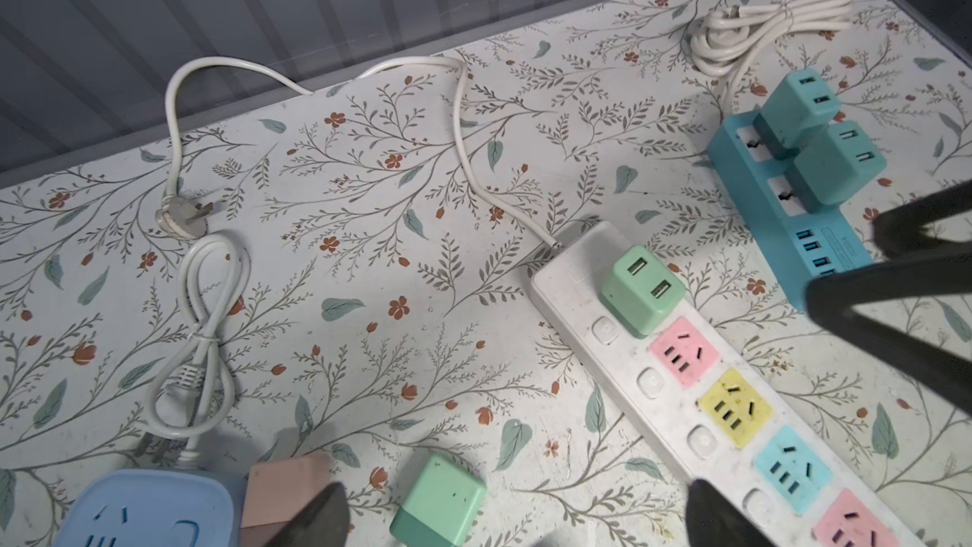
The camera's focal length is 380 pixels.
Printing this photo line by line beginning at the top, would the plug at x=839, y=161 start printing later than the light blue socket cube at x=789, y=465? No.
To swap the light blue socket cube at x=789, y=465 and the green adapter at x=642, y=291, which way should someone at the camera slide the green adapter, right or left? Right.
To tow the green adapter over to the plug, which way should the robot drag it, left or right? Right.
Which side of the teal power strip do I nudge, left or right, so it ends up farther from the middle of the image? Left.
